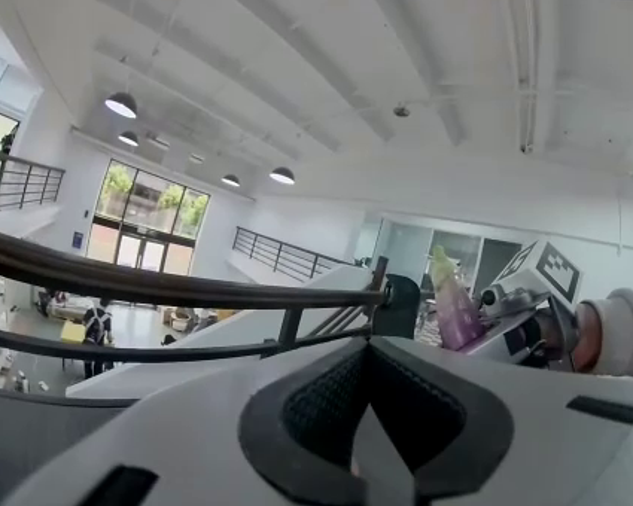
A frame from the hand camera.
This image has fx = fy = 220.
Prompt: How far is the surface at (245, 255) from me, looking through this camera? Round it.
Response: 24 feet

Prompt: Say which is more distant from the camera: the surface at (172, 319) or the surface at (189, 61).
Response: the surface at (172, 319)

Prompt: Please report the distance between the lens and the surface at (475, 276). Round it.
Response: 13 feet

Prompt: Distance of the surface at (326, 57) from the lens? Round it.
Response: 8 feet

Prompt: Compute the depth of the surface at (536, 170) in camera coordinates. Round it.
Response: 7 feet

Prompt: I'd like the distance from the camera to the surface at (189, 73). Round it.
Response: 11 feet

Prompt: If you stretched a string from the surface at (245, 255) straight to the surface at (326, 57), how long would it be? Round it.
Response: 20 feet

